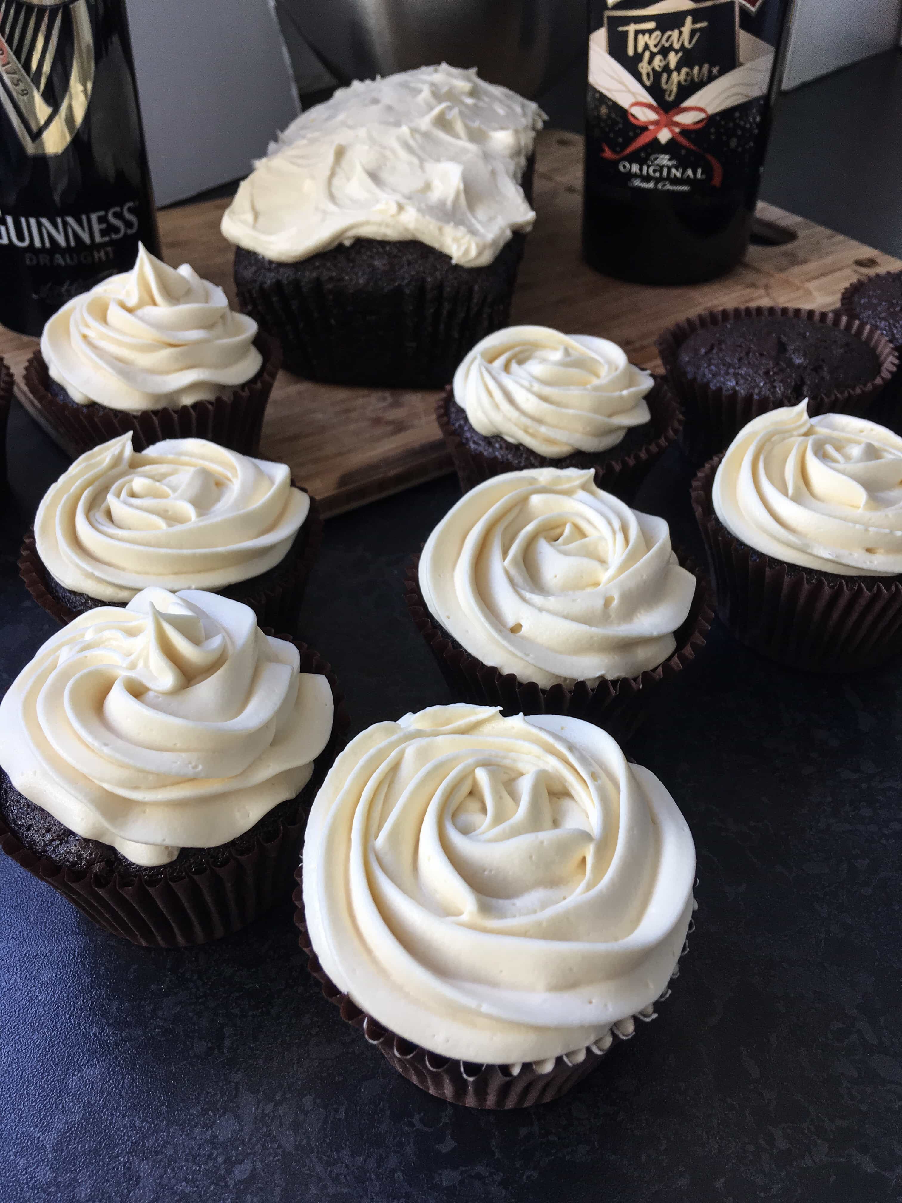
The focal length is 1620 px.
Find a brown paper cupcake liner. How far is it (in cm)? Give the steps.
Location: (466, 1071)
Edge pixels: (310, 973), (595, 1067)
Apparent size = sqrt((595 - 310)**2 + (1067 - 973)**2) = 300 px
True size ~ 5.4 cm
Distance from the camera = focal length * true size / apparent size = 1620 * 5.4 / 300 = 29.2 cm
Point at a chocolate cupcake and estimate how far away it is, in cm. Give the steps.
Location: (494, 900)
Edge pixels: (390, 723), (592, 1066)
Apparent size = sqrt((592 - 390)**2 + (1066 - 723)**2) = 398 px
True size ~ 7.2 cm
Distance from the camera = focal length * true size / apparent size = 1620 * 7.2 / 398 = 29.3 cm
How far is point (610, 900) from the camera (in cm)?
28.6
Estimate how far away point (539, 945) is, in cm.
27.7
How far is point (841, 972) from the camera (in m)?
0.334
